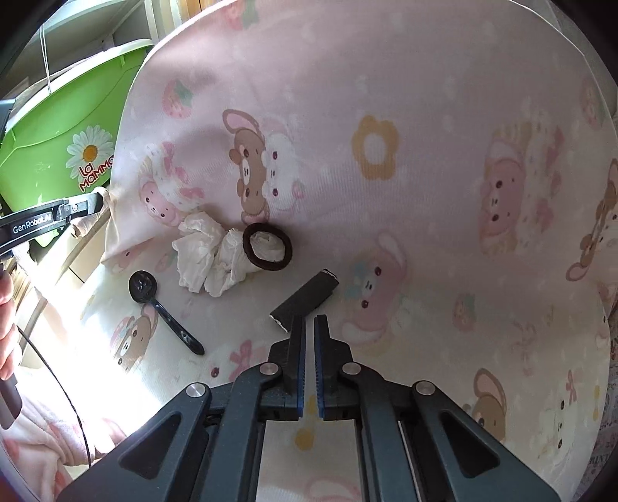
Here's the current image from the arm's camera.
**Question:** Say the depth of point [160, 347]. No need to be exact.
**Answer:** 150 millimetres.

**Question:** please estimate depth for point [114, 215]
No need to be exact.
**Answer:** 187 millimetres.

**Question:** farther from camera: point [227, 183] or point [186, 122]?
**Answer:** Point [227, 183].

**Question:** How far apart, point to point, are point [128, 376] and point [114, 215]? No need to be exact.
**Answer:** 164 millimetres.

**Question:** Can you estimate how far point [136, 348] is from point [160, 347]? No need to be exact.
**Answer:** 28 millimetres.

